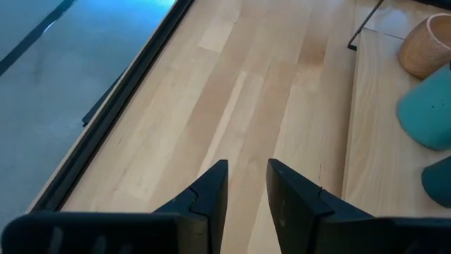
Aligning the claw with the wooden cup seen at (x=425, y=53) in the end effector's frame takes 28.5 cm right and 4.7 cm up.
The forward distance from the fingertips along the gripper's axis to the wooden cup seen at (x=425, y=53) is 26.2 cm.
